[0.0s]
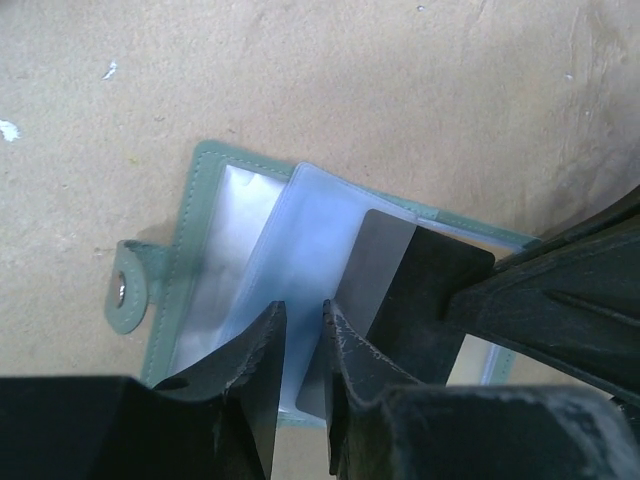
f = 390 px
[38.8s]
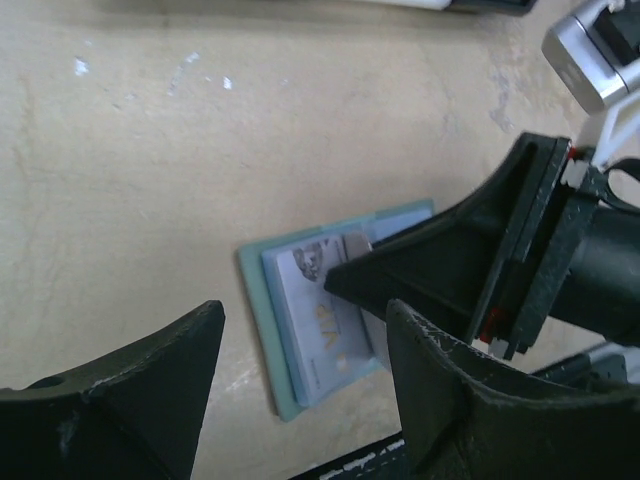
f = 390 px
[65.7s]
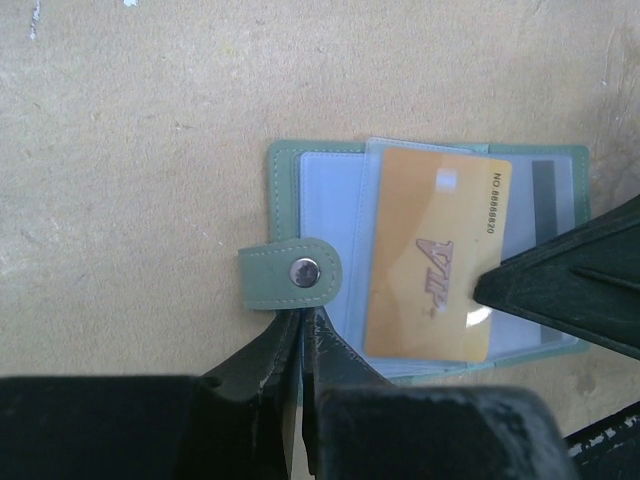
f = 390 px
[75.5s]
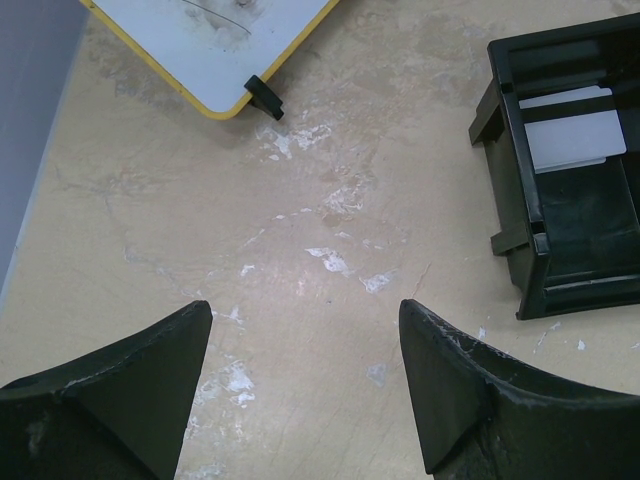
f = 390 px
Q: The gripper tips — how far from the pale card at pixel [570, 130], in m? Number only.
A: 0.272
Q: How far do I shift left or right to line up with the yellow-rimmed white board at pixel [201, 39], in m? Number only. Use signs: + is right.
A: -0.085
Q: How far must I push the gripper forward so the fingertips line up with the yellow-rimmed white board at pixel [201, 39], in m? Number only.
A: 0.233
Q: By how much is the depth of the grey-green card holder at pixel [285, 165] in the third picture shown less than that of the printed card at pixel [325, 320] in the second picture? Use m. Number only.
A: 0.082
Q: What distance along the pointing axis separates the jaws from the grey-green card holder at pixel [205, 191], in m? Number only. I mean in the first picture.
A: 0.027
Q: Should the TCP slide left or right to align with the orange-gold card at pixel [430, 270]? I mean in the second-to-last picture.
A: right
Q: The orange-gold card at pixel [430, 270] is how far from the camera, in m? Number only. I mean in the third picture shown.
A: 0.160
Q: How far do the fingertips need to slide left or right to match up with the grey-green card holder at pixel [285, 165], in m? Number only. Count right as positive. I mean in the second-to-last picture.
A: -0.007
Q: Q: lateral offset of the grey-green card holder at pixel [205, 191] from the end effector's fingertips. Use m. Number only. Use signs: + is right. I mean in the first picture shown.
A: -0.035
